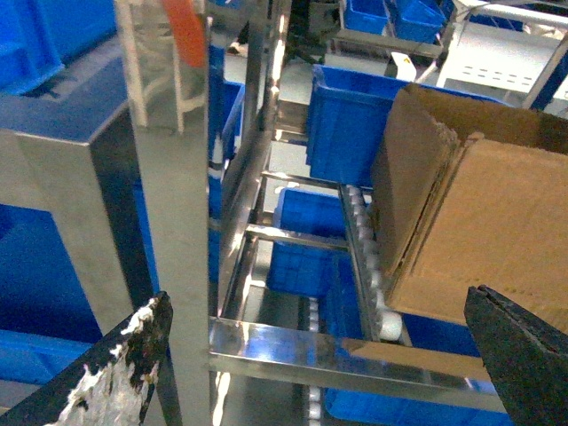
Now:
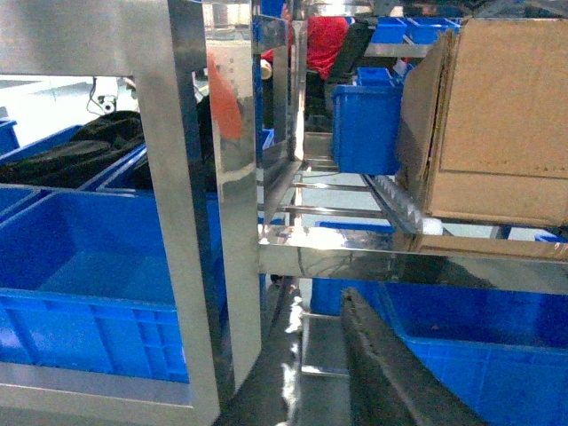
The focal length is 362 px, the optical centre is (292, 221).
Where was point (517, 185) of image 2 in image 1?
hidden
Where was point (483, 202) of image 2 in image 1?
[448, 307]
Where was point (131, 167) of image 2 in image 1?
hidden
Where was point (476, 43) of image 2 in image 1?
[478, 166]
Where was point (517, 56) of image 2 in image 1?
[520, 186]
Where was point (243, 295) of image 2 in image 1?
[188, 388]
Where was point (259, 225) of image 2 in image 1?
[207, 341]
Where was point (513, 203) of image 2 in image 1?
hidden
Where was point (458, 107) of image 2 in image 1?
[443, 224]
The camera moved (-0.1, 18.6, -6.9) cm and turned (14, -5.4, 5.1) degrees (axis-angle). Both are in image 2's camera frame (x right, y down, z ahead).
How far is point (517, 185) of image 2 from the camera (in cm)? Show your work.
Match in image 1: hidden, so can't triangulate
Depth by eye ≈ 39.4 cm
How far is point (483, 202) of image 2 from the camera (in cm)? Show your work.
Match in image 1: (448, 307)
Lens distortion: small
With the camera's turn undone = (448, 307) rotated by (-14, 5.4, -5.1) degrees = (520, 397)
Parallax in y = 397 − 202 = 195 px
Pixels from centre = 397 − 221 = 176 px
Depth = (focal length × move down − pixels from centre × move ahead) / parallax = (362 × 18.6 − 176 × (-6.9)) / 195 = (6733.2 − (-1214.4)) / 195 = 7947.6 / 195 = 40.8 cm
